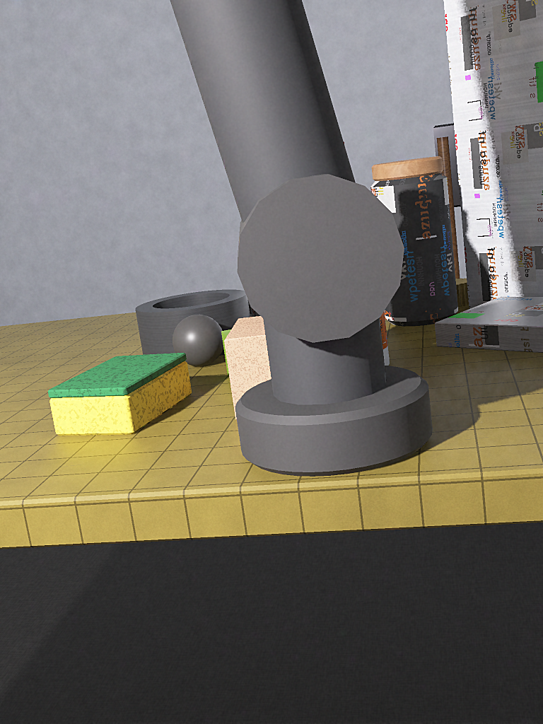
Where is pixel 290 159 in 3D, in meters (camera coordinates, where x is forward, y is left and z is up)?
(0.466, -0.010, 0.107)

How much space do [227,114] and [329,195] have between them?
71 millimetres

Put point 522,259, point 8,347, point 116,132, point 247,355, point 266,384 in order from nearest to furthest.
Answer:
point 266,384
point 247,355
point 522,259
point 8,347
point 116,132

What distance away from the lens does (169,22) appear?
3506 mm

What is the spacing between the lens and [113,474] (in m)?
0.54

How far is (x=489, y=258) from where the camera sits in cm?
84.4

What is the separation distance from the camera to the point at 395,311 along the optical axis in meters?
0.84

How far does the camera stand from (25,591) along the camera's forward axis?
6.202 ft

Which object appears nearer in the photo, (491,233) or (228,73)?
(228,73)

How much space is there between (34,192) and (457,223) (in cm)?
180.1

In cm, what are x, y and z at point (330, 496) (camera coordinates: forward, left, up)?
(47.7, -3.2, -7.3)

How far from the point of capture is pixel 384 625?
5.142ft

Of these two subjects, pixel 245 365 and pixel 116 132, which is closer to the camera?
pixel 245 365

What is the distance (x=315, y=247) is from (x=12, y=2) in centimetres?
365.3

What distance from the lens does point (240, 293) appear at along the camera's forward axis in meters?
0.87

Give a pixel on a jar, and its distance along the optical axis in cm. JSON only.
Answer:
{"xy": [421, 240], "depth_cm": 81.5}

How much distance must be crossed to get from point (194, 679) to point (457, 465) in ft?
3.72

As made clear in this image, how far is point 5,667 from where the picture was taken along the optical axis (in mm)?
1596
